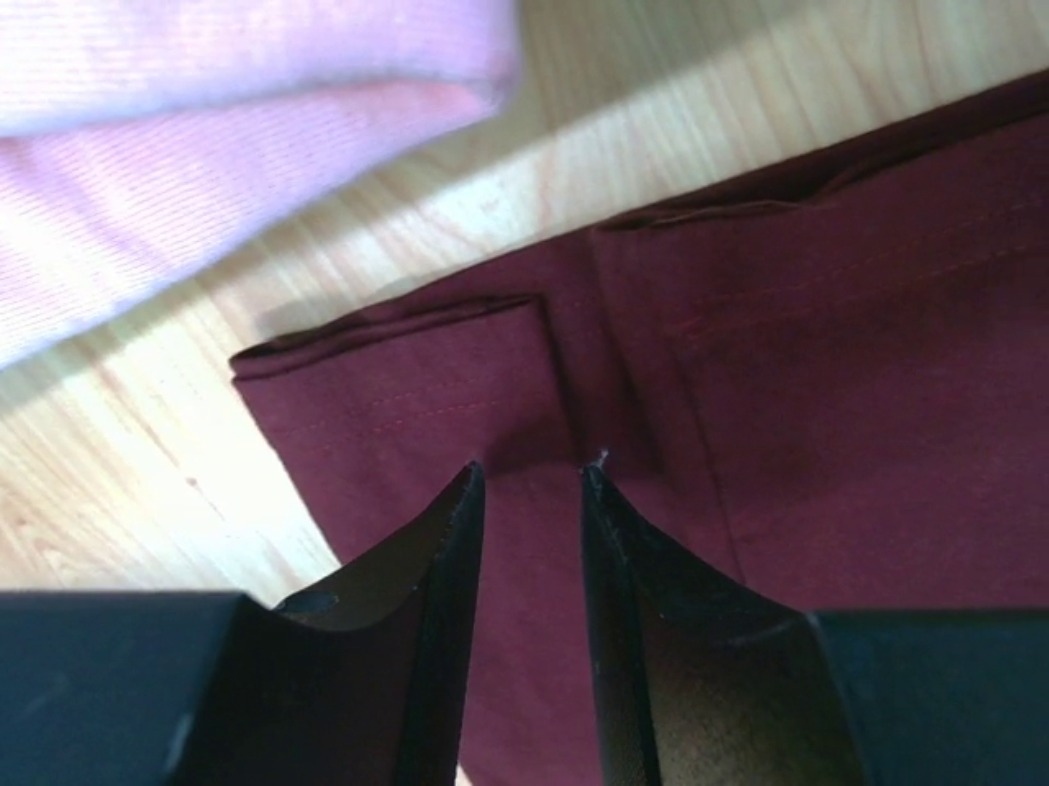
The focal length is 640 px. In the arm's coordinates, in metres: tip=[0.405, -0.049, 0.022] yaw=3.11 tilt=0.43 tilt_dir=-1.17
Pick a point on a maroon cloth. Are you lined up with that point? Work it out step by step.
Maroon cloth: pixel (799, 347)
Spot straight below the gripper: (535, 471)
Gap right in the image ≈ 0.054 m
Gap up in the image ≈ 0.037 m
Image right, in the arm's axes = (cos(yaw), sin(yaw)) = (cos(3.11), sin(3.11)) = (-1.000, 0.032)
Image up, in the arm's axes = (-sin(yaw), cos(yaw)) = (-0.032, -1.000)
Move = gap right · image right + gap up · image up = 0.054 · (-1.000, 0.032) + 0.037 · (-0.032, -1.000) = (-0.055, -0.035) m
Target = tip + move = (0.405, -0.049) + (-0.055, -0.035) = (0.350, -0.084) m
Length of the move = √((-0.055)² + (-0.035)²) = 0.065 m
Lined up (within 0.02 m)? 0.065 ≥ 0.02, so no
